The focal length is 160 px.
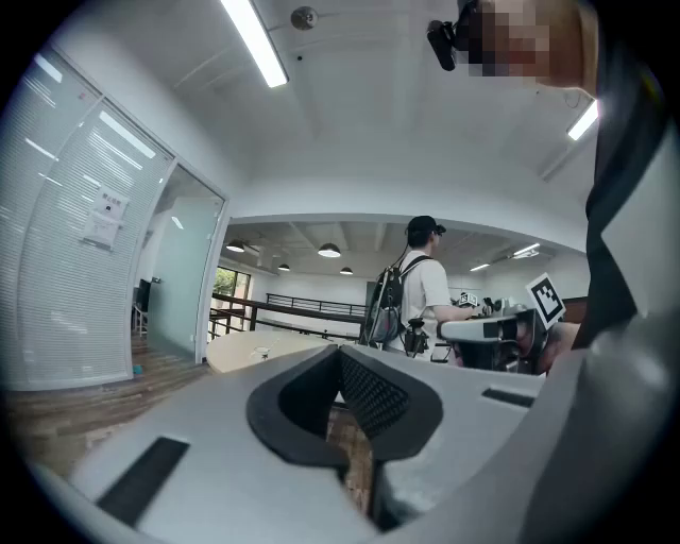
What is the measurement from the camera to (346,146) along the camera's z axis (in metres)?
2.096

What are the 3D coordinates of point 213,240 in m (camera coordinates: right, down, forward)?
(-1.758, -0.419, 1.867)

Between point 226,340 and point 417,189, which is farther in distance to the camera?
point 417,189

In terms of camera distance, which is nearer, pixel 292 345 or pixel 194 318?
pixel 292 345

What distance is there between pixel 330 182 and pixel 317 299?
636.4cm

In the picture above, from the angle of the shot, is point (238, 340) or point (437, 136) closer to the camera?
point (238, 340)

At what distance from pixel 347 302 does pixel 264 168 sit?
6374 millimetres

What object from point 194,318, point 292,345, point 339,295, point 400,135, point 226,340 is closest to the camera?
point 226,340

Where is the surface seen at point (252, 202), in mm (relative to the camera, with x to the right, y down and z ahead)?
(-1329, -1040, 2152)

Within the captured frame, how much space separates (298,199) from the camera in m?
2.023

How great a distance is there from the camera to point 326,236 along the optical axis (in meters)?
6.270

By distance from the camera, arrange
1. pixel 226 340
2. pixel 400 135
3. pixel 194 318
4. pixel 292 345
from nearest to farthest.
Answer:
pixel 226 340, pixel 292 345, pixel 194 318, pixel 400 135

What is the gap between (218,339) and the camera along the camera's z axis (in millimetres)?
937

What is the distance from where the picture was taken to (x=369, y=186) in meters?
1.904

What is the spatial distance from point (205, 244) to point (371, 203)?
7.475 ft

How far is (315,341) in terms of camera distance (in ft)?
4.557

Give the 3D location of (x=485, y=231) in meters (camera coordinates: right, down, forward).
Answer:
(1.954, -0.538, 1.701)

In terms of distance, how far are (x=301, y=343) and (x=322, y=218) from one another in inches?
59.69

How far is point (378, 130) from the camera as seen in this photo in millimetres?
2059

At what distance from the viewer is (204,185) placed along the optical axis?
62.06 inches

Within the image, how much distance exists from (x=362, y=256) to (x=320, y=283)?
2.435 meters

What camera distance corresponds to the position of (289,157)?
7.320 ft

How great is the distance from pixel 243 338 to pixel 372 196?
2.023 m
